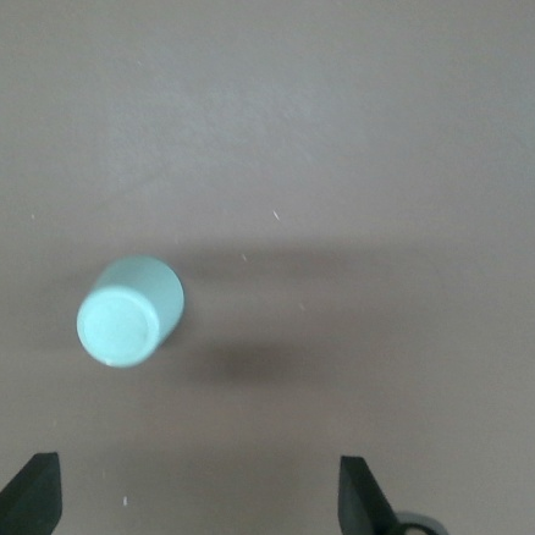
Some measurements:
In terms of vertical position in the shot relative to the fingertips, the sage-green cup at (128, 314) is further up.
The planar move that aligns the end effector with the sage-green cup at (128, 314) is 6 centimeters left and 3 centimeters up.
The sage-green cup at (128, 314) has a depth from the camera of 31 centimeters.
